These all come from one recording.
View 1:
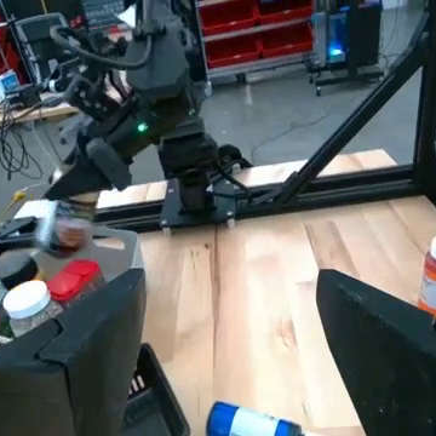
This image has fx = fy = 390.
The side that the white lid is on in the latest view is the left.
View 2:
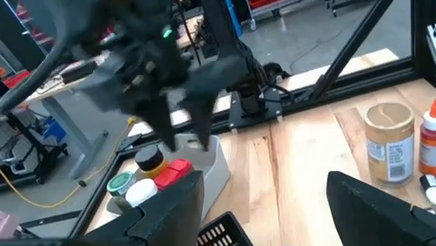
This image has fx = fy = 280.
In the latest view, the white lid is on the left.
